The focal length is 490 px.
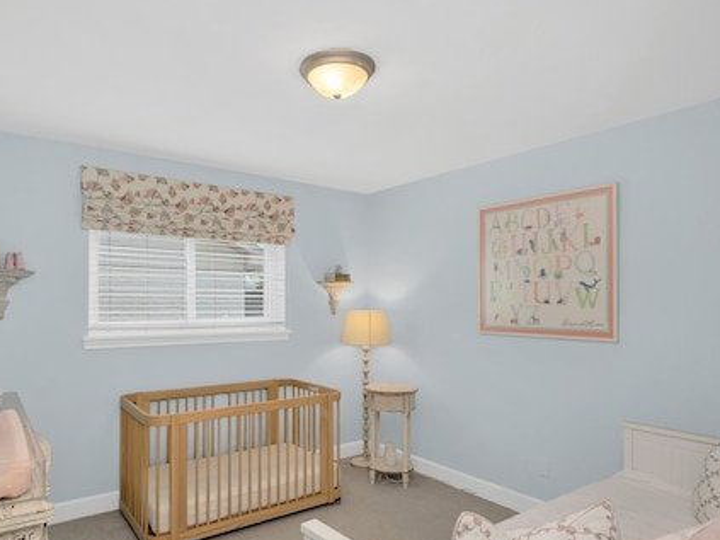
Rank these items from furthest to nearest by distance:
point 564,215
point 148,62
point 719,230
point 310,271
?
point 310,271 > point 564,215 > point 719,230 > point 148,62

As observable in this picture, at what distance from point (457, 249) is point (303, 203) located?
1290mm

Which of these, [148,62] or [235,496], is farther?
[235,496]

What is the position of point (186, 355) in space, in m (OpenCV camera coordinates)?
(-1.25, 0.61, 3.35)

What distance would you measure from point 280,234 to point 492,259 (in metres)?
1.59

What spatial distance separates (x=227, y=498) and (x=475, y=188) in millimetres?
2678

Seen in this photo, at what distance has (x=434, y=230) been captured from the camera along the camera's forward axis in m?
3.98

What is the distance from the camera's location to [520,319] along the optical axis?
3.38 metres

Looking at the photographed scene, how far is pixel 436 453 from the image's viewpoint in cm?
388

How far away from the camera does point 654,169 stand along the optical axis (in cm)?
288

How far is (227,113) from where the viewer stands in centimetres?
257

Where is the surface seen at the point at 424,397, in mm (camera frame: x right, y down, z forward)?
(499, 1031, 3988)

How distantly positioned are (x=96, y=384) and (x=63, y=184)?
127 centimetres

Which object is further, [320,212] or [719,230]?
[320,212]

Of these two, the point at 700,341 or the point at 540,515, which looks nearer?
the point at 540,515

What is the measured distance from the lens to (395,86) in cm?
236

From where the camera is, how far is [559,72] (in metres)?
2.31

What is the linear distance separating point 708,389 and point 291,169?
282cm

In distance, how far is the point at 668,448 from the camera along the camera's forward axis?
8.58 ft

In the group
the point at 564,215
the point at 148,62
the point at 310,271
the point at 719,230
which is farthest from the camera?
the point at 310,271

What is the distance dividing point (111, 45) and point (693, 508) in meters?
3.01

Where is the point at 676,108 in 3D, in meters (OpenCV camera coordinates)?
(1.59, -0.82, 2.80)

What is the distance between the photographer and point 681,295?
275 centimetres
